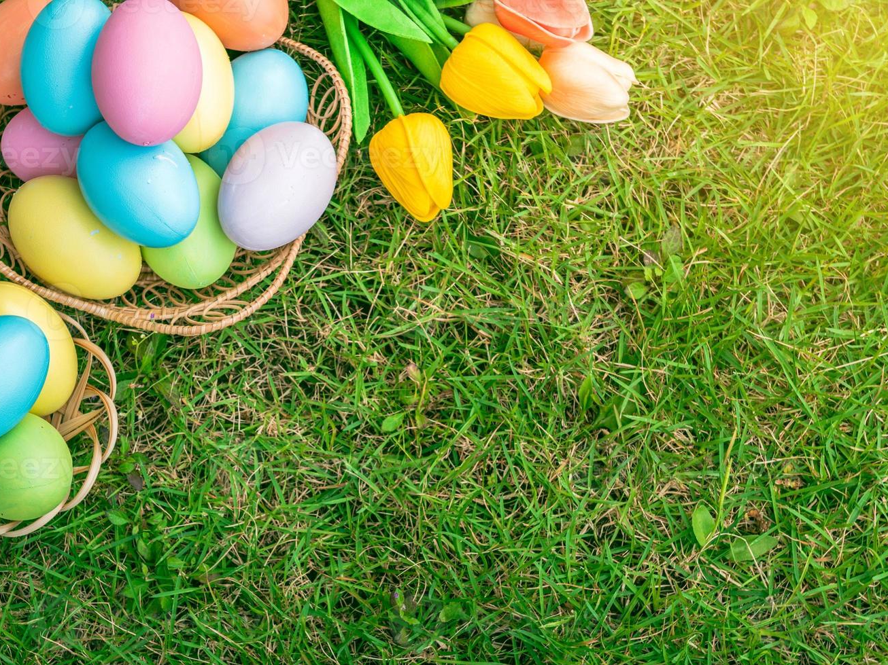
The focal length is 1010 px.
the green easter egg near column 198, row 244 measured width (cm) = 4.9
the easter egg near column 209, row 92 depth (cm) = 39.0
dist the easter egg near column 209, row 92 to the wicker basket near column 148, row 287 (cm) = 9.2
